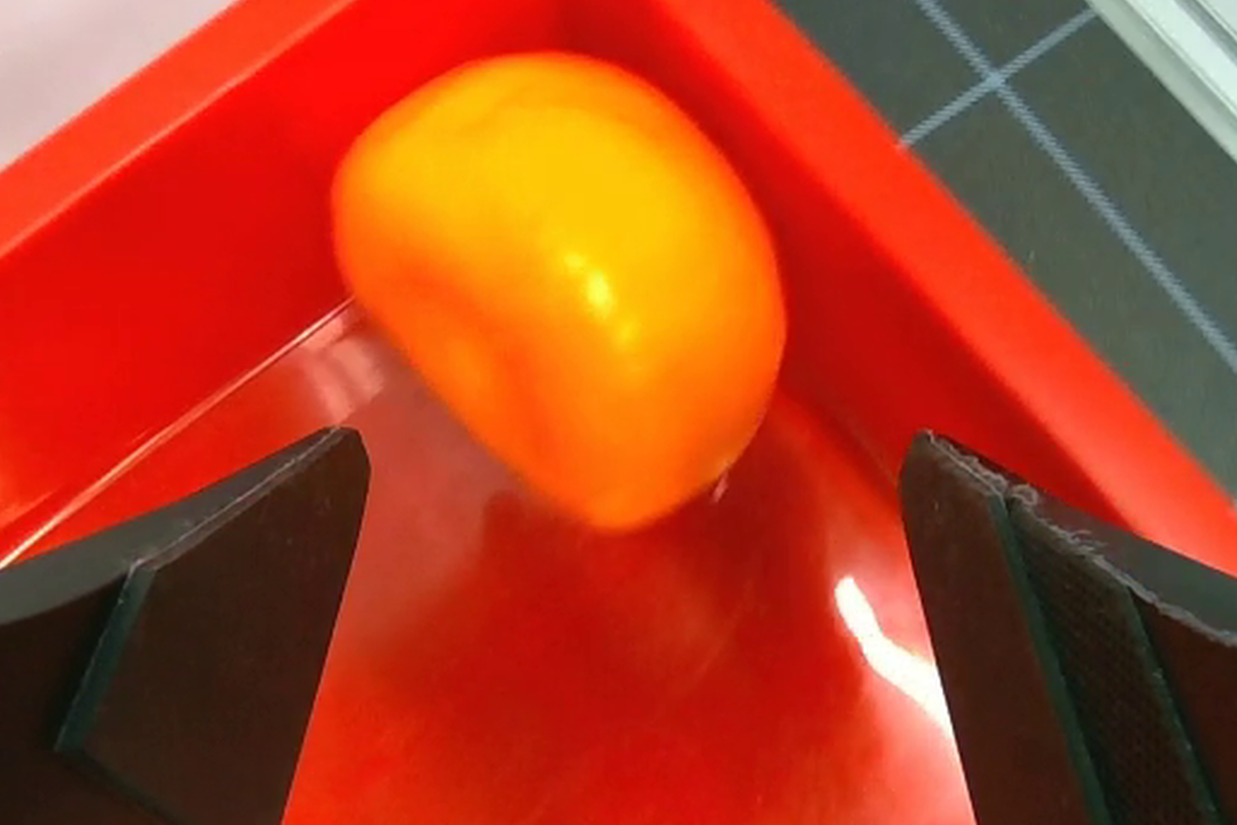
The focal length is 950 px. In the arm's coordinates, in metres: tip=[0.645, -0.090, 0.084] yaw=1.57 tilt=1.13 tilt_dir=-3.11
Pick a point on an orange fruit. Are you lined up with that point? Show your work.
Orange fruit: pixel (558, 249)
Going straight down, the gripper lands at: (628, 461)
Error right in the image ≈ -0.008 m
Error up in the image ≈ 0.027 m
Image right, in the arm's axes = (cos(yaw), sin(yaw)) = (cos(1.57), sin(1.57)) = (0.001, 1.000)
Image up, in the arm's axes = (-sin(yaw), cos(yaw)) = (-1.000, 0.001)
Move = error right * image right + error up * image up = -0.008 * (0.001, 1.000) + 0.027 * (-1.000, 0.001) = (-0.027, -0.008) m
New position = tip + move = (0.645, -0.090) + (-0.027, -0.008) = (0.618, -0.098) m
Length of the move = sqrt((-0.027)^2 + (-0.008)^2) = 0.028 m
Lined up (within 0.02 m)? 0.028 >= 0.02, so no
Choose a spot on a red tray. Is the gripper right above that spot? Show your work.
Red tray: pixel (681, 722)
Going straight down, the gripper lands at: (628, 461)
Error right in the image ≈ 0.006 m
Error up in the image ≈ -0.046 m
Image right, in the arm's axes = (cos(yaw), sin(yaw)) = (cos(1.57), sin(1.57)) = (0.001, 1.000)
Image up, in the arm's axes = (-sin(yaw), cos(yaw)) = (-1.000, 0.001)
Move = error right * image right + error up * image up = 0.006 * (0.001, 1.000) + (-0.046) * (-1.000, 0.001) = (0.046, 0.006) m
New position = tip + move = (0.645, -0.090) + (0.046, 0.006) = (0.691, -0.084) m
Length of the move = sqrt(0.046^2 + 0.006^2) = 0.046 m
Lined up (within 0.02 m)? 0.046 >= 0.02, so no
